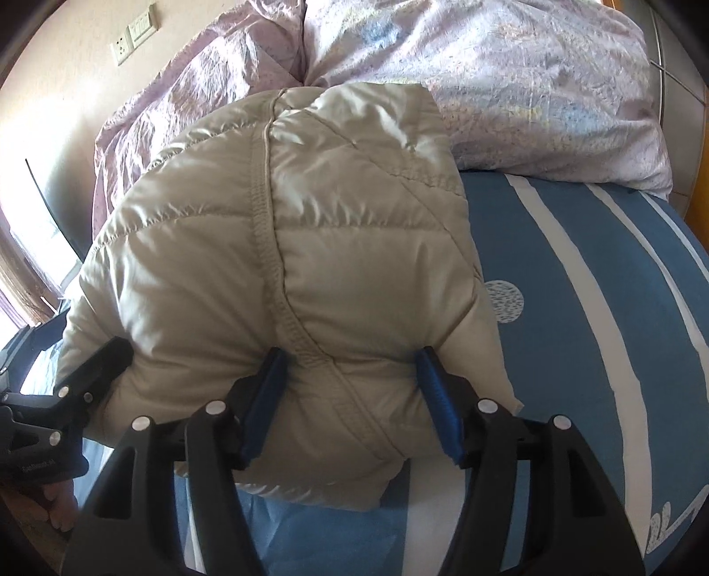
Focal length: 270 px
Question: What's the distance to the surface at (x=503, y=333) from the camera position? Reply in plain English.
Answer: The distance between the lens and the surface at (x=503, y=333) is 0.152 m.

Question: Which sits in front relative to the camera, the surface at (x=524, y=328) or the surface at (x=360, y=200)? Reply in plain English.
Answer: Between the surface at (x=524, y=328) and the surface at (x=360, y=200), the one closer to the camera is the surface at (x=360, y=200).

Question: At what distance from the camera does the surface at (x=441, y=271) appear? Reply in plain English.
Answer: In this image, the depth of the surface at (x=441, y=271) is roughly 0.117 m.

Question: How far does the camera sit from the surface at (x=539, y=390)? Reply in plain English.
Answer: In this image, the depth of the surface at (x=539, y=390) is roughly 0.121 m.

